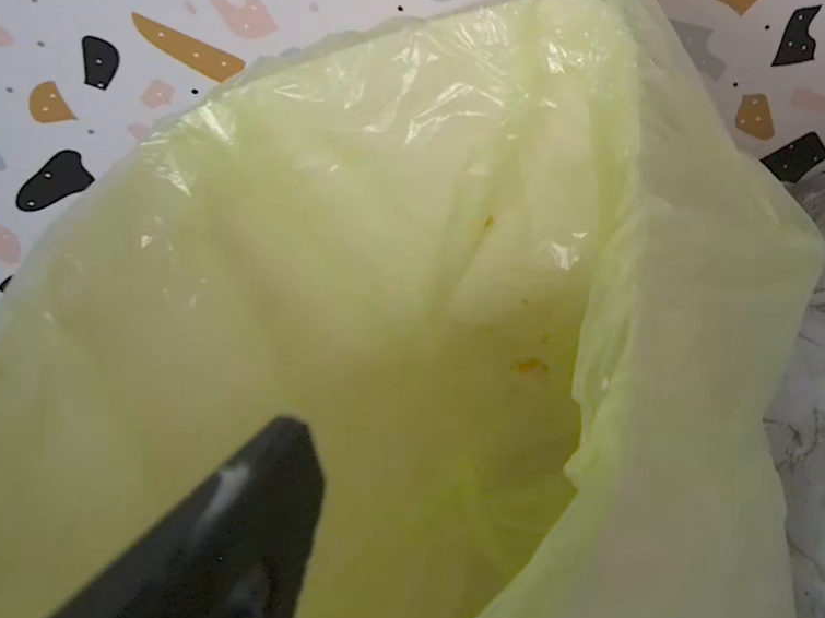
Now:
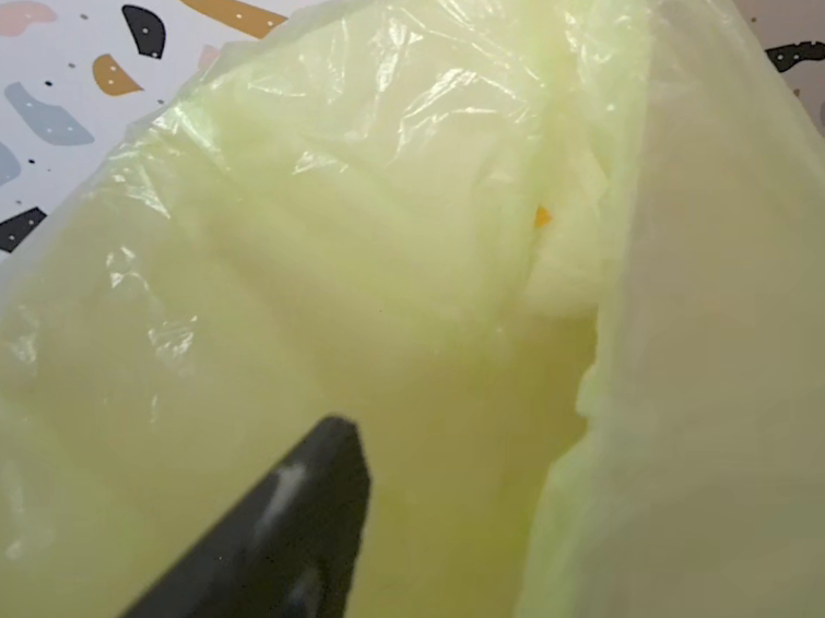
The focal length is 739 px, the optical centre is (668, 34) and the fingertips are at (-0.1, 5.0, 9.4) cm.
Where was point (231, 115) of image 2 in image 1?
[250, 116]
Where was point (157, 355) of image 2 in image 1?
[168, 310]
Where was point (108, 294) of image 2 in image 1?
[139, 251]
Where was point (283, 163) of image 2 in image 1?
[283, 161]
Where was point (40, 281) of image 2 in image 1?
[84, 236]
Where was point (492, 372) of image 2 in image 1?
[419, 367]
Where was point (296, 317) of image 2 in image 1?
[265, 303]
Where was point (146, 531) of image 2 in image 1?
[140, 469]
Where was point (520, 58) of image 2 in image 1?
[512, 76]
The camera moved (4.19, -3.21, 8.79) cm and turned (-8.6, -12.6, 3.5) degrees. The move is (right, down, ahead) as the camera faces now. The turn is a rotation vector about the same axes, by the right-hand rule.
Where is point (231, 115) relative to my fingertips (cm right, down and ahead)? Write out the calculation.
Match in image 1: (250, 116)
Lens distortion: small
Corrected for the turn = (250, 116) rotated by (8.6, 12.6, -3.5) degrees = (448, 20)
Disparity in x = 448 - 231 = 217 px
Pixels from centre = 448 - 668 = -220 px
Depth = (focal length * move right - pixels from centre * move ahead) / disparity = (739 * 4.19 - (-220) * 8.79) / 217 = (3096.41 - (-1933.8)) / 217 = 5030.21 / 217 = 23.2 cm
Right of the camera ~ -13.8 cm
Down from the camera ~ 2.4 cm
From the fingertips = (right, down, depth) - fingertips = (-13.8, 2.4, 23.2) - (-0.1, 5.0, 9.4) = (-13.7, -2.6, 13.8) cm
Between the fingers? no
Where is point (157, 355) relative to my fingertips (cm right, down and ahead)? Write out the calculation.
Match in image 1: (168, 310)
Lens distortion: small
Corrected for the turn = (168, 310) rotated by (8.6, 12.6, -3.5) degrees = (404, 188)
Disparity in x = 404 - 157 = 247 px
Pixels from centre = 404 - 668 = -264 px
Depth = (focal length * move right - pixels from centre * move ahead) / disparity = (739 * 4.19 - (-264) * 8.79) / 247 = (3096.41 - (-2320.56)) / 247 = 5416.97 / 247 = 21.9 cm
Right of the camera ~ -15.2 cm
Down from the camera ~ 8.9 cm
From the fingertips = (right, down, depth) - fingertips = (-15.2, 8.9, 21.9) - (-0.1, 5.0, 9.4) = (-15.1, 3.9, 12.5) cm
Between the fingers? no
